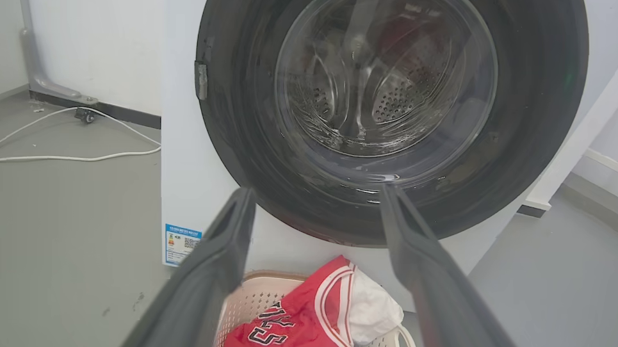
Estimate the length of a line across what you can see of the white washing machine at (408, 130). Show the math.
Actual span ≈ 57.1 cm
Opposite edges: (162, 130), (567, 130)
Apparent span = 567 - 162 = 405 px
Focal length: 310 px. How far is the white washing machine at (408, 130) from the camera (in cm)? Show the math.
Depth = focal length · actual span / apparent span = 310 · 57.1 / 405 = 43.7 cm
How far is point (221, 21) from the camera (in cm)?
36.7
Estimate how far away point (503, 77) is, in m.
0.401
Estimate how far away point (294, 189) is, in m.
0.491
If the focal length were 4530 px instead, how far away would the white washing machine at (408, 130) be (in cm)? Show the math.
Depth = focal length · actual span / apparent span = 4530 · 57.1 / 405 = 638.7 cm
